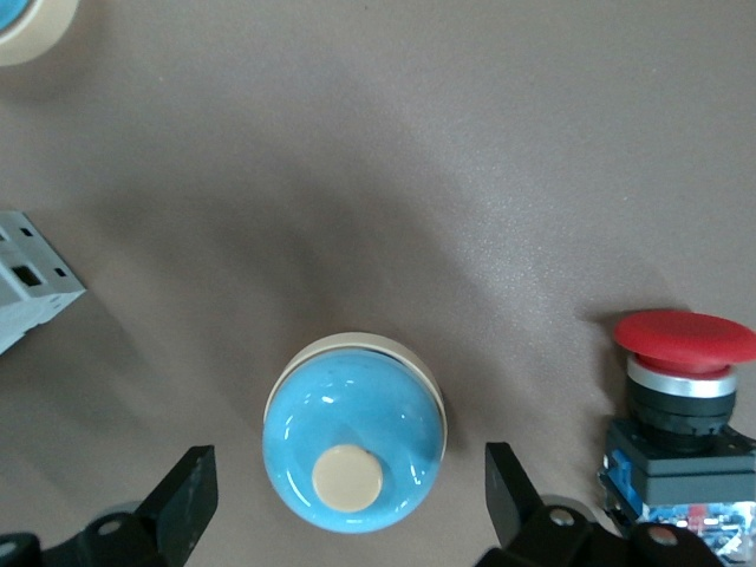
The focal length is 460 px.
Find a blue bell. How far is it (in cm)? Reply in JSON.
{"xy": [352, 431], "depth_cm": 13.0}
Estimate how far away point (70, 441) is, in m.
0.173
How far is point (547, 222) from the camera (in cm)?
15.4
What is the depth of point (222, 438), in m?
0.171
